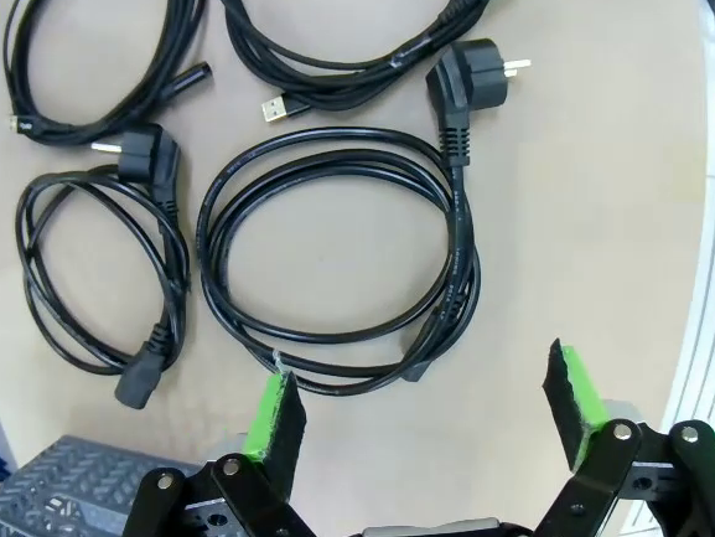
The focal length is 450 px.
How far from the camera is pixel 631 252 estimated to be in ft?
0.811

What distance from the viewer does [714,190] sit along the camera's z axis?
353 mm

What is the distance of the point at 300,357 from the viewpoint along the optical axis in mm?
277

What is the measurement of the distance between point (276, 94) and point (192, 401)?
0.215 m

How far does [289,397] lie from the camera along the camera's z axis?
0.431 feet

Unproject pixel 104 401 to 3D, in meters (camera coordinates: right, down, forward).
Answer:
(-0.201, 0.106, 0.309)

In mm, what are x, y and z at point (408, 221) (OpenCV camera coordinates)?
(29, -27, 255)

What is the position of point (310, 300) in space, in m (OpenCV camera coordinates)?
(-0.029, 0.020, 0.272)

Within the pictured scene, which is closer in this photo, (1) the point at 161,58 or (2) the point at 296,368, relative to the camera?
(1) the point at 161,58

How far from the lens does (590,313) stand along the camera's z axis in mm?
259

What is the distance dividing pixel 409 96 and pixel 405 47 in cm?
2.9

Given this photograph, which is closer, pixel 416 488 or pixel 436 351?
pixel 436 351

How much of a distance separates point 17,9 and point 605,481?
1.426 feet

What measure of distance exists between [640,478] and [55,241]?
357 millimetres

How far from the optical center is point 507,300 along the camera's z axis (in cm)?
26.2

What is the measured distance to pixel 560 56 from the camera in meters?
0.224

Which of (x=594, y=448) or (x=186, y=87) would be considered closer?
(x=594, y=448)

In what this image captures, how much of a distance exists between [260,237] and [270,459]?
178 mm

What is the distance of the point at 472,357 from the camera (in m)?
0.272

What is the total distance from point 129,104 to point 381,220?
169 millimetres

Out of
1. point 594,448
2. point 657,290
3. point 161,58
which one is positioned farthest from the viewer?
point 657,290

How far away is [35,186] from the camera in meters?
0.249

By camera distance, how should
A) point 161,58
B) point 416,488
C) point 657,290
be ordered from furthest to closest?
1. point 416,488
2. point 657,290
3. point 161,58
